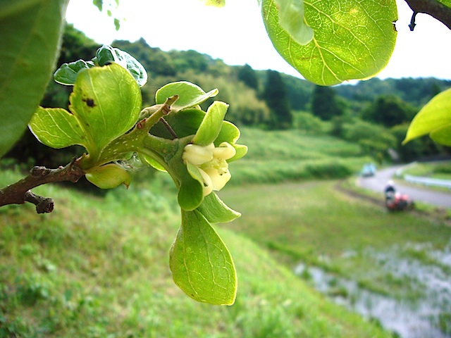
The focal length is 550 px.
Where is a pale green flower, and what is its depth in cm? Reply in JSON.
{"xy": [210, 164], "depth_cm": 21.2}
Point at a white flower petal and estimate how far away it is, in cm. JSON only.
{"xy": [196, 154], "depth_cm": 20.9}
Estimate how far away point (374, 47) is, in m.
0.218
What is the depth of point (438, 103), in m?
0.230
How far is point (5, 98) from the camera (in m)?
0.197
